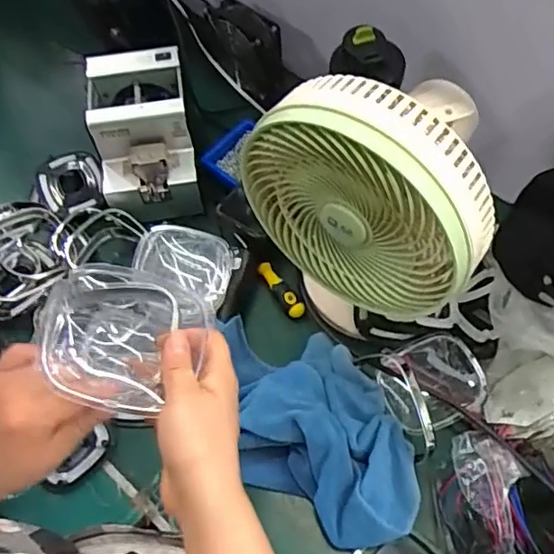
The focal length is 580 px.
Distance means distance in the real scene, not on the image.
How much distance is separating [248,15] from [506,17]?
1.129 feet

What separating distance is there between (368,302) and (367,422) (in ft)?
0.44

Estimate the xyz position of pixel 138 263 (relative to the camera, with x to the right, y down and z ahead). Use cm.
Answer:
(-17.3, -1.6, 72.7)

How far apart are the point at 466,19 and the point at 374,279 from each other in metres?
0.43

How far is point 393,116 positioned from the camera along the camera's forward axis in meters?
0.43

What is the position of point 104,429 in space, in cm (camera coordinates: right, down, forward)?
(-19.6, 17.4, 66.0)

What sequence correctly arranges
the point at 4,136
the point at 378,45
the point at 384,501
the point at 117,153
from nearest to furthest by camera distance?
the point at 384,501, the point at 378,45, the point at 117,153, the point at 4,136

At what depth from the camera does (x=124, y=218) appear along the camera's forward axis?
2.562ft

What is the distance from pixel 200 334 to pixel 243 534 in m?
0.14

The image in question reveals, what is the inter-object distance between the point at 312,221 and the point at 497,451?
28.4cm

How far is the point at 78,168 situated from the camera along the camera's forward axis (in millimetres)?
865

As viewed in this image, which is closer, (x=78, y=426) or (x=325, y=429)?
(x=78, y=426)

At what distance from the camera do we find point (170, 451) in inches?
14.36

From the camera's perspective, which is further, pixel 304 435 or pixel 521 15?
pixel 521 15

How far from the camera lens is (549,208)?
0.57m

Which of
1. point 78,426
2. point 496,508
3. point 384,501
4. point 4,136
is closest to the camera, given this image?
point 78,426

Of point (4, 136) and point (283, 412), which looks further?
point (4, 136)

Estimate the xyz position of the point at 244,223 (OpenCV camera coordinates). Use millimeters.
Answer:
(-43, -70, 758)

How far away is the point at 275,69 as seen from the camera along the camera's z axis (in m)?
0.87

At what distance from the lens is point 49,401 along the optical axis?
412mm

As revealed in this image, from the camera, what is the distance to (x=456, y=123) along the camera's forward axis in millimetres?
550

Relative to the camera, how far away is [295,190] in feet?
1.76

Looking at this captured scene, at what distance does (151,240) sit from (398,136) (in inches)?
15.48
